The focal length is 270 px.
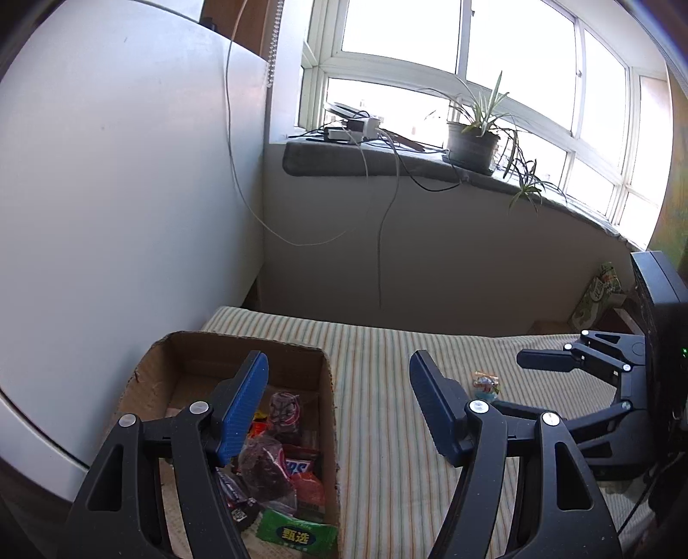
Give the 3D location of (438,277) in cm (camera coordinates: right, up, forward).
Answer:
(26.3, 2.1, 66.6)

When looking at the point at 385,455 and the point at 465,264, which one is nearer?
the point at 385,455

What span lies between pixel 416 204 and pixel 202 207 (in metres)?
0.45

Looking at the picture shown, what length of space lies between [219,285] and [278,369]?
24.7 centimetres

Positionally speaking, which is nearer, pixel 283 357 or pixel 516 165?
pixel 283 357

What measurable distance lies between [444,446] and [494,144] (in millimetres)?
694

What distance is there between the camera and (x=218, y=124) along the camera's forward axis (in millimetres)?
302

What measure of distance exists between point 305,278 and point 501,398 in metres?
0.55

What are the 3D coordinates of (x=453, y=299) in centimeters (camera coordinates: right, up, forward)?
(32.7, -4.3, 70.4)

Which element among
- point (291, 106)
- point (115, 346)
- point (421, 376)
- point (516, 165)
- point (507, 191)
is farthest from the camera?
point (291, 106)

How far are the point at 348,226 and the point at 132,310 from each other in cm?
49.5

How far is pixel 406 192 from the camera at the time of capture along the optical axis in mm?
557

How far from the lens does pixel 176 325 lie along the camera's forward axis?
28.6 centimetres

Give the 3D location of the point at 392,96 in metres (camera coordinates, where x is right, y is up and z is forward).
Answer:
(0.264, 0.926, 1.040)

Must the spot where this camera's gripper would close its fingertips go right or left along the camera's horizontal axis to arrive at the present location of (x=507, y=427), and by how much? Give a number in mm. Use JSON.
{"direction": "right", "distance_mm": 51}

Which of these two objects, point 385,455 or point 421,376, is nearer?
point 421,376

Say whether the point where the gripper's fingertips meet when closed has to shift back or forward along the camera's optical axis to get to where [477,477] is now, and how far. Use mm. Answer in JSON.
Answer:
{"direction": "back", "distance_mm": 86}

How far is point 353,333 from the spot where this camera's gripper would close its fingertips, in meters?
0.20

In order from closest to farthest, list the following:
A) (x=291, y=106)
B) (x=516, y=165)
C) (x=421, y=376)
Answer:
(x=421, y=376)
(x=516, y=165)
(x=291, y=106)

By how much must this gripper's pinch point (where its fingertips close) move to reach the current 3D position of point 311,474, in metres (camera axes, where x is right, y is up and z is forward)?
(-0.020, -0.107, 0.029)

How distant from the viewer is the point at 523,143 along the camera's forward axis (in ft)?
3.56

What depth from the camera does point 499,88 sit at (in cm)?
41.5

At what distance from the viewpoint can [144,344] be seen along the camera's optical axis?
0.708 feet

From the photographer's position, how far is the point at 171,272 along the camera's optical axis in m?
0.27

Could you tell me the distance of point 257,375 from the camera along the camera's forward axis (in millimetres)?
99

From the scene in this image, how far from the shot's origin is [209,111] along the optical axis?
0.27 metres

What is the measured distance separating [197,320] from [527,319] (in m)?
0.97
